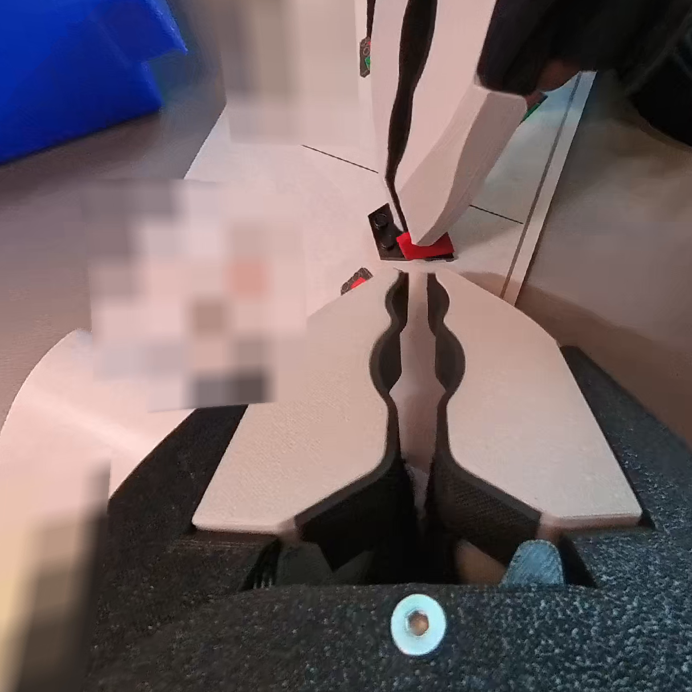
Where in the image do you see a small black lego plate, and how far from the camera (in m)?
(382, 229), 0.158 m

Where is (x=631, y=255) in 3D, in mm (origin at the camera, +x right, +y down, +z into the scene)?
(103, -33, 148)

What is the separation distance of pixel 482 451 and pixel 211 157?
0.15 meters

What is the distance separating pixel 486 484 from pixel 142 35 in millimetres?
161

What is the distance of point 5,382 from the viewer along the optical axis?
171 millimetres

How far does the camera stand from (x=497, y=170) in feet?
0.52

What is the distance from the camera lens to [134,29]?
0.463 ft

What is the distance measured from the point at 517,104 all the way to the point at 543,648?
9.8 centimetres

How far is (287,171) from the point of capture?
0.17 meters

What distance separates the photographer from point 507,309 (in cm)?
10.2

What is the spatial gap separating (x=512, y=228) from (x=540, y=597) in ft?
0.43

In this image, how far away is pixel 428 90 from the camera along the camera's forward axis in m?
0.10

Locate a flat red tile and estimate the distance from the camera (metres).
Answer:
(430,251), 0.151 metres

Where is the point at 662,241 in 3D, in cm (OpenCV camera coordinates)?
(11.5, -3.8, 14.7)

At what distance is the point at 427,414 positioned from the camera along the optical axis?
14.9 cm

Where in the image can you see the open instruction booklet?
(286, 184)

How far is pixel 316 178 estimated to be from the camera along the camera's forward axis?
0.17m
